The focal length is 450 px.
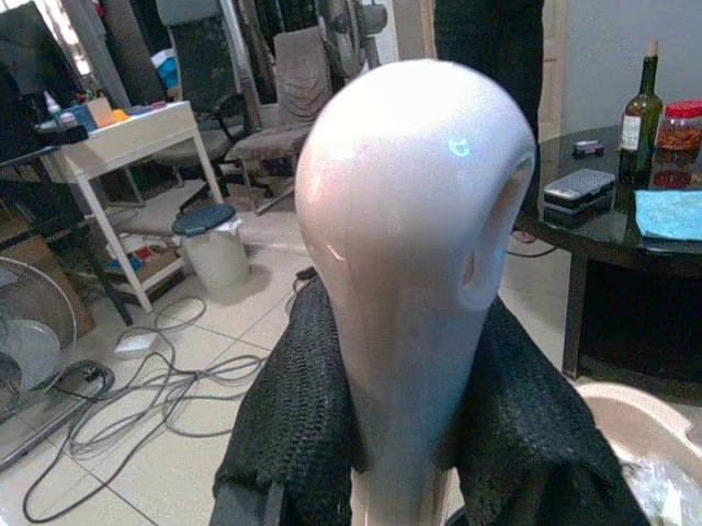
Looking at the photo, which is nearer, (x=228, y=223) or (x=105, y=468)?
(x=105, y=468)

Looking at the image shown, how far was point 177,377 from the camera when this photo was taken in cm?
127.7

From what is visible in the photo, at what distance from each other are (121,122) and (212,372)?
0.877 metres

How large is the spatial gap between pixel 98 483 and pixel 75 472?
8.6 cm

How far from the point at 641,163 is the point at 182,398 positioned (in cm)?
126.9

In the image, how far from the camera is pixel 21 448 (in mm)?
1134

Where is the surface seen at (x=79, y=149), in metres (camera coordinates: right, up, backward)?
(-0.848, 0.354, -1.340)

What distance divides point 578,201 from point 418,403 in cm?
96.8

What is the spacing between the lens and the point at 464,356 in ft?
0.192

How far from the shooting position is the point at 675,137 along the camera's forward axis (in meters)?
1.085

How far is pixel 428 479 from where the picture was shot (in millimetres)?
76

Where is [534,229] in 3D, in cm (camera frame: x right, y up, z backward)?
(38.2, 7.6, -94.9)

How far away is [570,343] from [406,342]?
107.0 centimetres

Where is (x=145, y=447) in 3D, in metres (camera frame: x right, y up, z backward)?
(-0.519, -0.448, -1.079)

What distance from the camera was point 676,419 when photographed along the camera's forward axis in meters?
0.474

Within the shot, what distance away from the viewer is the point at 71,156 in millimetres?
1326

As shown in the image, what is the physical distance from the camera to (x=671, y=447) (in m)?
0.468

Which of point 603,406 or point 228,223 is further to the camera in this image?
point 228,223

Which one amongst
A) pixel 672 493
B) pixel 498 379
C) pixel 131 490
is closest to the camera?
pixel 498 379

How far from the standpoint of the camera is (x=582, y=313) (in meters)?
0.943

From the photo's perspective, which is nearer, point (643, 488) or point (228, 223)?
point (643, 488)

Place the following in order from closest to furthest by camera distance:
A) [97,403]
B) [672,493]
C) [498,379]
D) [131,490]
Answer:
[498,379] → [672,493] → [131,490] → [97,403]

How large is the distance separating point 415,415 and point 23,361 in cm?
140.8
